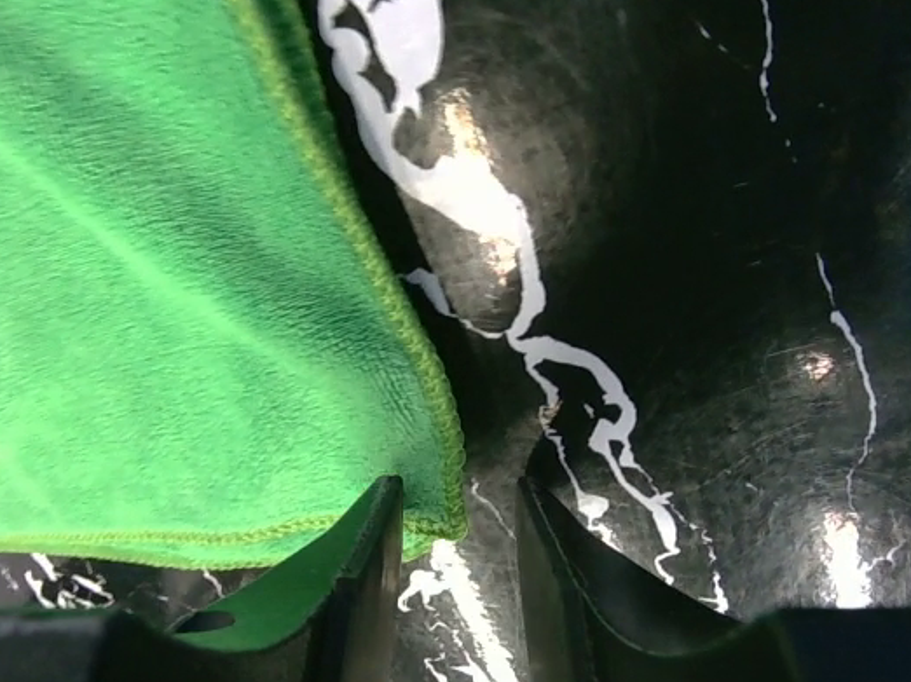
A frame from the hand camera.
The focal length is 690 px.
Tell me whether the green towel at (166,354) is left or right of the end effector. Reply in plain English.

The answer is left.

How far should I advance the hand so its fingertips are level with the green towel? Reply in plain English.

Around 3.0 centimeters forward.

